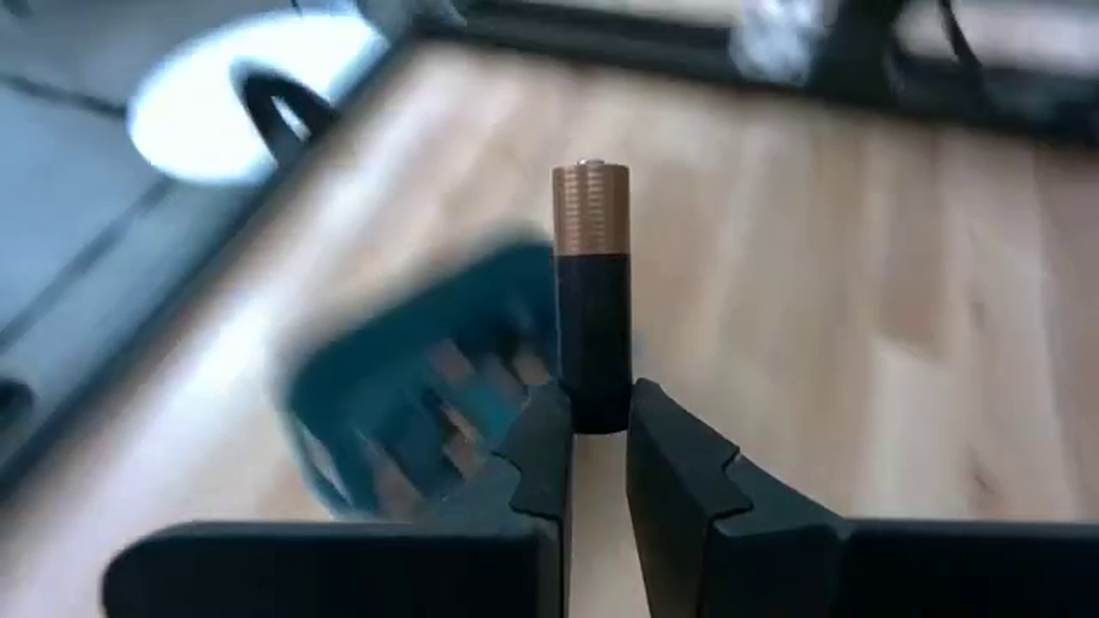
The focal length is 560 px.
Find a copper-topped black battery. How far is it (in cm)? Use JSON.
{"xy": [593, 181], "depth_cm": 9.9}
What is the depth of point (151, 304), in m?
0.34
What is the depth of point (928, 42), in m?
0.40
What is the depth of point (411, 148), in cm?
41.8
